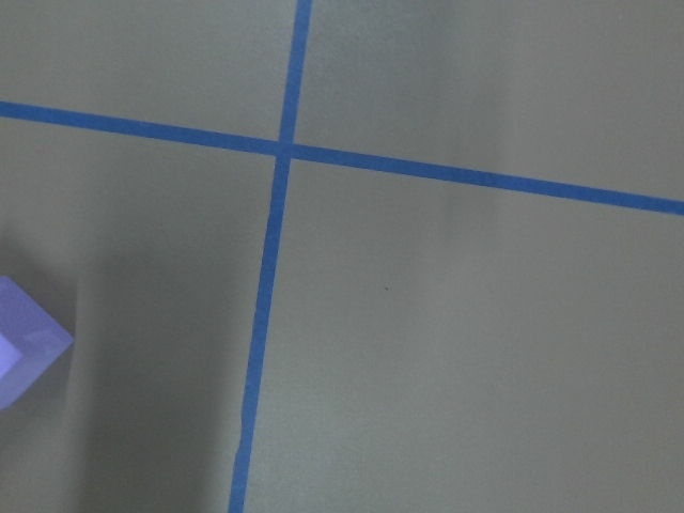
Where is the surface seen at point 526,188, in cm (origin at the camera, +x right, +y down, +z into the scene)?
(12.7, -4.6, 34.1)

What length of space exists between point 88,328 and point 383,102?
249mm

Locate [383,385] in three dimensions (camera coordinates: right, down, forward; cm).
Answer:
(2.8, 8.9, 33.7)

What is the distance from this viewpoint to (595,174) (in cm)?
34.3

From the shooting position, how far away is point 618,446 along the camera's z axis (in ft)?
1.134

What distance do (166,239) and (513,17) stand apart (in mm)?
281

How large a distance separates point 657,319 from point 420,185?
0.193 m

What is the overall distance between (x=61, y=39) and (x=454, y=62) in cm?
26.3

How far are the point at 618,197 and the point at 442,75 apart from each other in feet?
0.489

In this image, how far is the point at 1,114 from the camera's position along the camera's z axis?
1.056ft

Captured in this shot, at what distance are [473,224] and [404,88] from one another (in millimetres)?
105

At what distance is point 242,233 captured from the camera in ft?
1.086

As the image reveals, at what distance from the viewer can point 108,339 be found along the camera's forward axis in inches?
12.86

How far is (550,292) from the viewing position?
0.342 meters

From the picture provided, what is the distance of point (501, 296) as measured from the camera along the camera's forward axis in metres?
0.341

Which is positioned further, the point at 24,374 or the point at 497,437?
the point at 497,437

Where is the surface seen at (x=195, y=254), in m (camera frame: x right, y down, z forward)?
(-0.098, 0.000, 0.329)

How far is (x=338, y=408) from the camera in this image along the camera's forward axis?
13.19 inches

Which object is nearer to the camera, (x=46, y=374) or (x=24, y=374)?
(x=24, y=374)

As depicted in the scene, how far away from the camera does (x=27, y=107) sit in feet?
1.059
